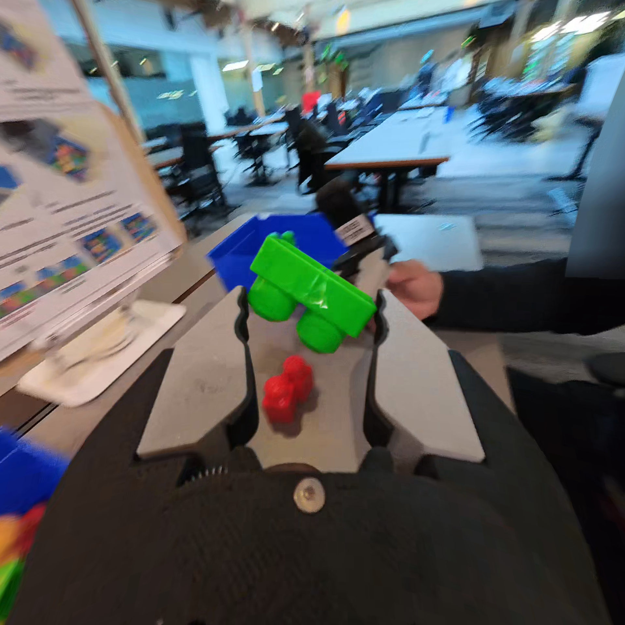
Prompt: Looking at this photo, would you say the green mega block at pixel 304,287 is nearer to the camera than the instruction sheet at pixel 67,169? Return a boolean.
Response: true

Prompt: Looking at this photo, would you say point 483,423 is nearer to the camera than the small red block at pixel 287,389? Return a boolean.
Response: true

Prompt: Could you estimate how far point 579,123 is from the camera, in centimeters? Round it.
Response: roughly 247 cm

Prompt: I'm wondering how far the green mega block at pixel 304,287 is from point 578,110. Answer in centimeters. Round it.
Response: roughly 390 cm

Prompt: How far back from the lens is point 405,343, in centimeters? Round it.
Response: roughly 9 cm

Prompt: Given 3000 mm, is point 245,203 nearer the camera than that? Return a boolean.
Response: false

